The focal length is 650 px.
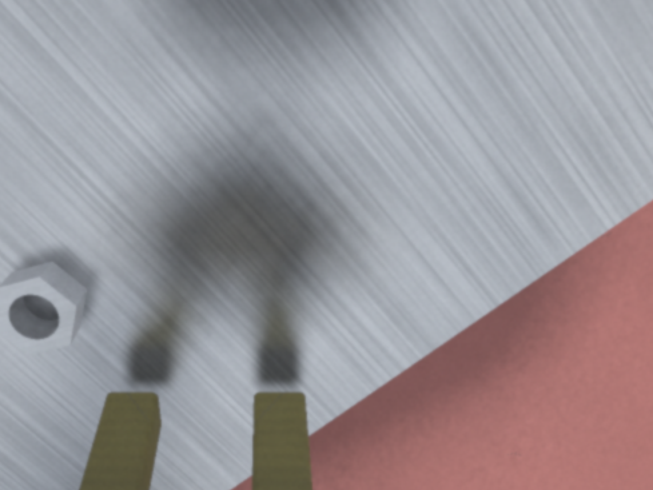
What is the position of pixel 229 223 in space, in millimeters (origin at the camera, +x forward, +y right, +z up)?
(105, -16, 4)

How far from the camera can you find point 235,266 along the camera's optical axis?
10.8 centimetres

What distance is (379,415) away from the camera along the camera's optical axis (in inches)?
4.79

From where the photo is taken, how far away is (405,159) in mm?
104

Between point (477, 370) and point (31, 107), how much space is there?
0.088 meters

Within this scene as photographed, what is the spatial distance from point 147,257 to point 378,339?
0.140ft

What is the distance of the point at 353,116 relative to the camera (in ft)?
0.330

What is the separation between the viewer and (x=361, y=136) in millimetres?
102

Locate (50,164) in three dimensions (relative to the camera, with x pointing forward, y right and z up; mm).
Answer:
(99, -44, 13)

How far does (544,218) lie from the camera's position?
0.358ft

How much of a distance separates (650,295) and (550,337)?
18 mm

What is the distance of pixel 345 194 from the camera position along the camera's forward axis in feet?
0.344

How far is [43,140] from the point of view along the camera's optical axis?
9.7 centimetres

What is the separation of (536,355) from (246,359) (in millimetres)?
52

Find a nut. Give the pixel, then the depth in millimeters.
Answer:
[30,325], 105 millimeters
